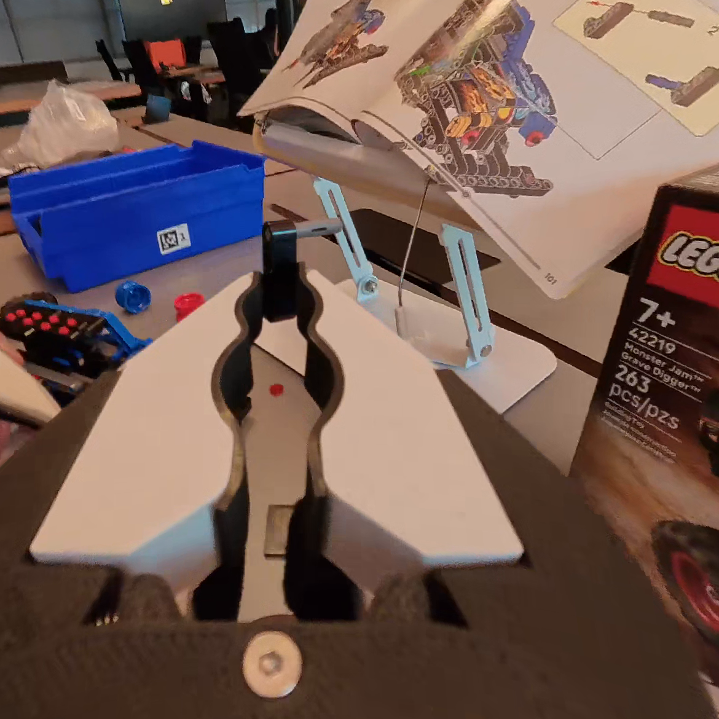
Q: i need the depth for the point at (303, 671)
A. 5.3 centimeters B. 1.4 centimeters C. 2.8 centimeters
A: A
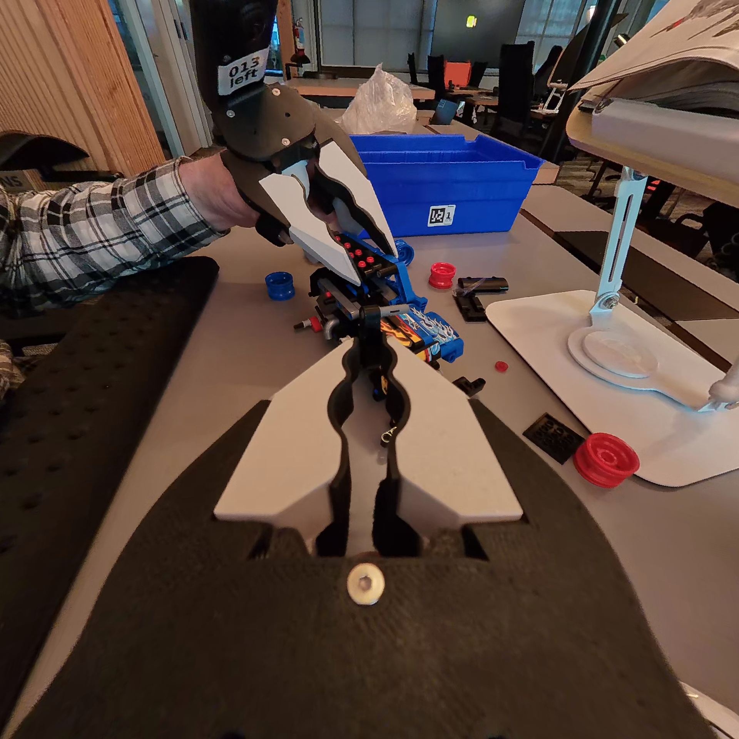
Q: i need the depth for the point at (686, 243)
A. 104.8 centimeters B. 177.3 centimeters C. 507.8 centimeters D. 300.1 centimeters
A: B
